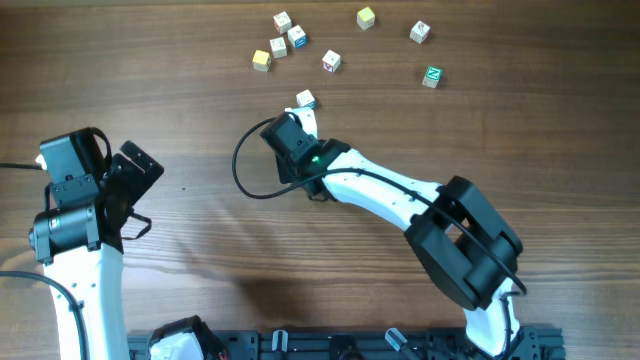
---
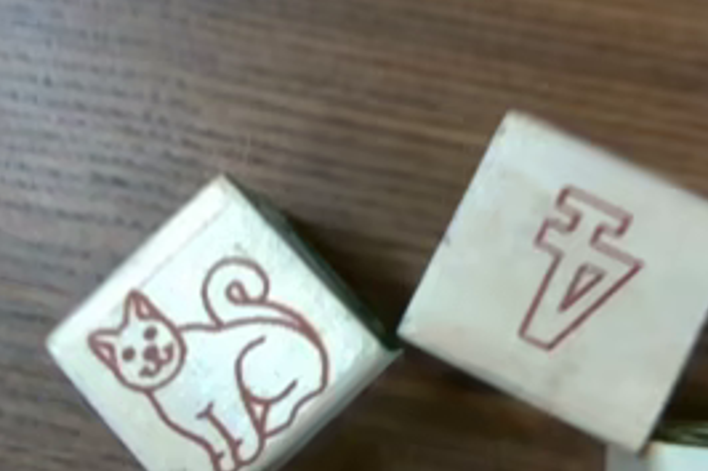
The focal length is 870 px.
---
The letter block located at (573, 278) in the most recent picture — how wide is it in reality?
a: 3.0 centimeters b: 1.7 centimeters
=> a
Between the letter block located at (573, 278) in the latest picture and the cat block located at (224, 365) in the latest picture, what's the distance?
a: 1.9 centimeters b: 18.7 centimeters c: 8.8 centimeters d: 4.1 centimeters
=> d
